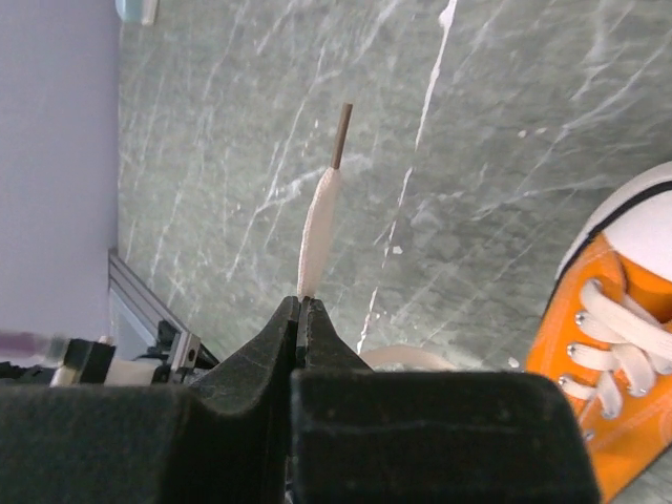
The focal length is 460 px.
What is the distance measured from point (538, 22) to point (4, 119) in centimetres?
62.4

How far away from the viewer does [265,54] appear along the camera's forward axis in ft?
1.36

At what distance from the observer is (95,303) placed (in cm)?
77.6

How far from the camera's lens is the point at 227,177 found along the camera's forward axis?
19.29 inches

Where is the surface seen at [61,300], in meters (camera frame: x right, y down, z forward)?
(-0.450, 0.080, 0.728)

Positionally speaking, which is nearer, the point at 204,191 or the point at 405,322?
the point at 405,322

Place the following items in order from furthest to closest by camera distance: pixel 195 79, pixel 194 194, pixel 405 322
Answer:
pixel 194 194, pixel 195 79, pixel 405 322

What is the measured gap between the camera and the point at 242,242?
0.49 m

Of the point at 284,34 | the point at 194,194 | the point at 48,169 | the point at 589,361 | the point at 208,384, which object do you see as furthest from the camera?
the point at 48,169

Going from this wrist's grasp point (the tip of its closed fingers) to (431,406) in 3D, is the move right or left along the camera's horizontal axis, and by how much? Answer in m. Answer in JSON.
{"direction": "right", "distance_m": 0.017}

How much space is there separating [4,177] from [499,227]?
2.075ft

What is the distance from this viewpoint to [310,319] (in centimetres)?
11.8

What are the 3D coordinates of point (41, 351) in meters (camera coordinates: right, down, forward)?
(-0.111, 0.037, 0.166)

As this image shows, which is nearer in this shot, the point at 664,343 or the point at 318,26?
the point at 664,343

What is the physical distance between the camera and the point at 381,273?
36.5 centimetres

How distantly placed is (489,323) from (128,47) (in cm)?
57.3

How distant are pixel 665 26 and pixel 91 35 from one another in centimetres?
64.3

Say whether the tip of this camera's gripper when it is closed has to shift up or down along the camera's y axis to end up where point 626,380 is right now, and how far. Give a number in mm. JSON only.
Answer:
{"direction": "down", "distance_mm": 41}

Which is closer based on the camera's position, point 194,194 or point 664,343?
point 664,343

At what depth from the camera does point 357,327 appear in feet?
1.29

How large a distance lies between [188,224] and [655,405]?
49.4 centimetres

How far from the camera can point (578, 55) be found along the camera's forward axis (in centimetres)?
24.5

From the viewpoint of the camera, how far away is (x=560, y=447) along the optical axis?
0.03 m

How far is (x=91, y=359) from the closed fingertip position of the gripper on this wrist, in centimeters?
8.2

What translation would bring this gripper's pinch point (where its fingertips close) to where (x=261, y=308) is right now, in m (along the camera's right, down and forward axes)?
(-0.069, 0.042, 0.337)

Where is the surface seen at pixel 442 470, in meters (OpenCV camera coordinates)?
(0.007, 0.014, 0.030)

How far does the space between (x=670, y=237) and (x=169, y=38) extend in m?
0.53
